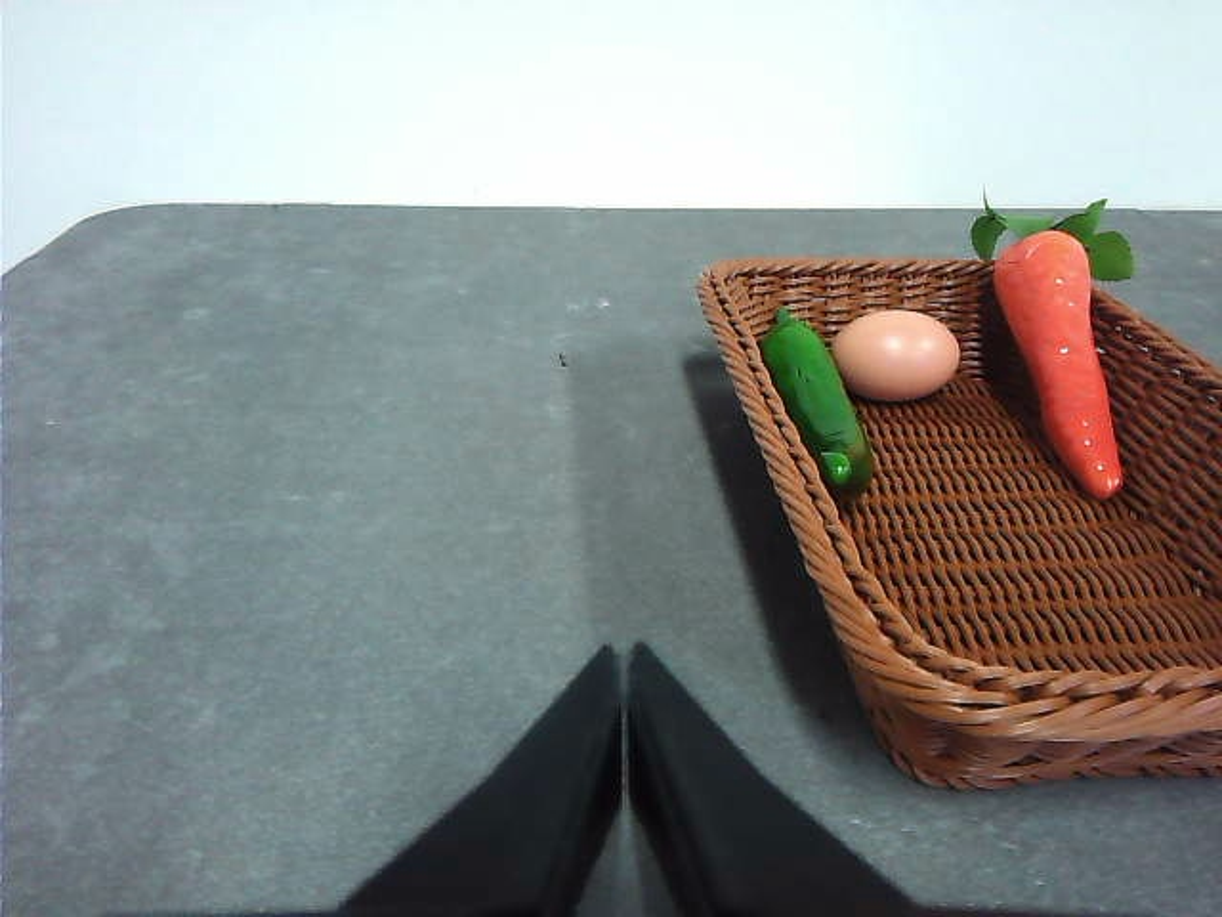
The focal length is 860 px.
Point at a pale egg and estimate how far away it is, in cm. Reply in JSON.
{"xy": [896, 352], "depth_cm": 42.9}
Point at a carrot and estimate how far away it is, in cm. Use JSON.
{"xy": [1060, 352], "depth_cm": 40.4}
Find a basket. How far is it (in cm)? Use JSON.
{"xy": [993, 633], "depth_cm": 30.8}
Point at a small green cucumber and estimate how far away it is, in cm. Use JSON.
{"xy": [816, 396], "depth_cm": 37.2}
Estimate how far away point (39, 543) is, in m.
0.348
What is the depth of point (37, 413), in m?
0.432
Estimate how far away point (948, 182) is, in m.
0.765
